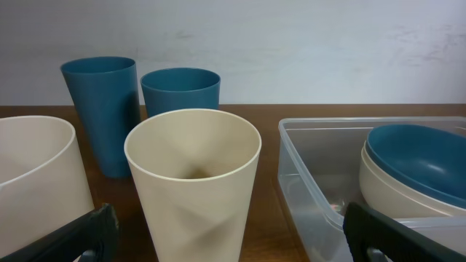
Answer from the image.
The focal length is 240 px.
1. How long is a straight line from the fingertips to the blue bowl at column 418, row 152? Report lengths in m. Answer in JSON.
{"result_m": 0.389}
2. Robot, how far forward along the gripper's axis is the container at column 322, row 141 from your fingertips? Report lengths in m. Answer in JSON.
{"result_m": 0.245}
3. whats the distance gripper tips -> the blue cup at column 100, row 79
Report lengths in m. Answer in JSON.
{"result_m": 0.261}
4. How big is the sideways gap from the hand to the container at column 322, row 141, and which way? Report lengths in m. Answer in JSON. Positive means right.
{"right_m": 0.135}
